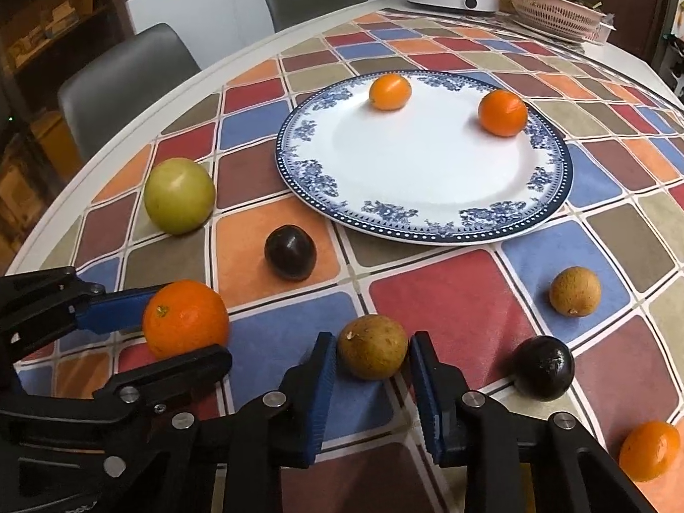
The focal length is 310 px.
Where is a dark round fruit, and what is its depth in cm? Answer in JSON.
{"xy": [291, 252], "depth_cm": 14.2}
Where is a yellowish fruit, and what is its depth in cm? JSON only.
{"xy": [576, 286], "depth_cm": 12.2}
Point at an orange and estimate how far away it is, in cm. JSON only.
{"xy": [187, 316], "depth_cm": 10.5}
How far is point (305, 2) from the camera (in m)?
0.624
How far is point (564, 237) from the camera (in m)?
0.164
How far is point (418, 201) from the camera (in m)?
0.176
